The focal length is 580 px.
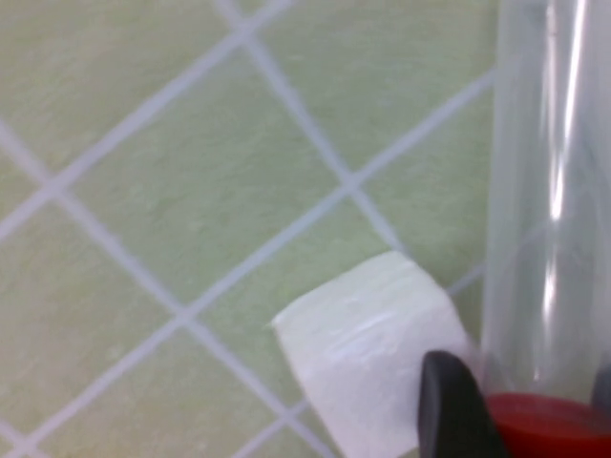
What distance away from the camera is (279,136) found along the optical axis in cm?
14.5

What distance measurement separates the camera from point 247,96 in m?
0.14

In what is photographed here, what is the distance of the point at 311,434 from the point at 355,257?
6.0cm

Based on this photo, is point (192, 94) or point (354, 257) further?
point (354, 257)

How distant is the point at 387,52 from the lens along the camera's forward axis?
144 millimetres

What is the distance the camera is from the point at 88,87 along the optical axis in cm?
13.0

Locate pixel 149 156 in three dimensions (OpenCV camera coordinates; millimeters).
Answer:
(-36, -19, 138)

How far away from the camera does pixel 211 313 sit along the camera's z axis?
0.16 m

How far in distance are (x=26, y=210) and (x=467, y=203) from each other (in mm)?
111

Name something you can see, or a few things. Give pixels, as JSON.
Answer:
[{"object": "clear test tube", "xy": [544, 191]}]

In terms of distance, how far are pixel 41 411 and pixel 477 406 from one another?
117mm

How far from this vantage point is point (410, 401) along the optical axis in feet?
0.40

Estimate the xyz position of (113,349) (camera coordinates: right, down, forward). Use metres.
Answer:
(-0.049, 0.030, 0.153)

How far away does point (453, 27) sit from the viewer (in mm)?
144

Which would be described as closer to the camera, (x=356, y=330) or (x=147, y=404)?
(x=356, y=330)

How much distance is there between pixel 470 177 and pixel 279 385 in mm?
80

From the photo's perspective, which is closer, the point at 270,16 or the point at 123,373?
the point at 270,16

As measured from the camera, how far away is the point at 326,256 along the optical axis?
0.517 feet
